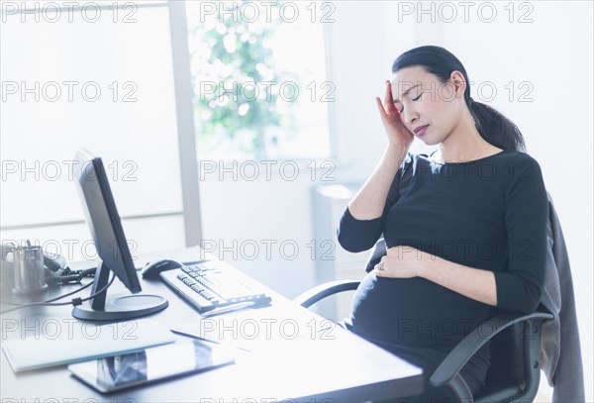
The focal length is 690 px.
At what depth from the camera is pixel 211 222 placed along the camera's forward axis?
12.9 ft

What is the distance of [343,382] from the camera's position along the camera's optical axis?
1161 millimetres

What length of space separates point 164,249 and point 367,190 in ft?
3.86

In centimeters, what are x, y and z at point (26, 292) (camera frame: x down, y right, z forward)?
(25, -73, 188)

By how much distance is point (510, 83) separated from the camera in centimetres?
293

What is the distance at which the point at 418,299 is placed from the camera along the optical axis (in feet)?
5.98

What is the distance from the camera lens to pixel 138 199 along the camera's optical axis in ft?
9.48

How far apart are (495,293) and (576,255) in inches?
42.9

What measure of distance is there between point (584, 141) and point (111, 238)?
1783 millimetres

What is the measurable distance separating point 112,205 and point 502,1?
7.17 feet

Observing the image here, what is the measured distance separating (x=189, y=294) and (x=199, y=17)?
2584 millimetres

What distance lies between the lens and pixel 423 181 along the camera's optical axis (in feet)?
6.66

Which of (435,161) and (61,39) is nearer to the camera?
(435,161)

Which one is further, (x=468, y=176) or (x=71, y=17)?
(x=71, y=17)

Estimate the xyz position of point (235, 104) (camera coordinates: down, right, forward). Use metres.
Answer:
(-0.57, -0.36, 4.07)

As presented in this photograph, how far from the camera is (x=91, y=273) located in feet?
6.94

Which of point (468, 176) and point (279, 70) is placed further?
point (279, 70)

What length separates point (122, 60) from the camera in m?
2.81

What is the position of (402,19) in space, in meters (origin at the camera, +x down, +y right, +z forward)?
(-1.00, 0.58, 3.79)

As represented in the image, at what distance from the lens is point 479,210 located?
1851 millimetres

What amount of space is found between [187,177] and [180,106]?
0.30 metres

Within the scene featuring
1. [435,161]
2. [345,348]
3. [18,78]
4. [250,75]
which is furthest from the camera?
[250,75]

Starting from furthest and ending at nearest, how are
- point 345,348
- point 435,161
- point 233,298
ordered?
point 435,161 → point 233,298 → point 345,348
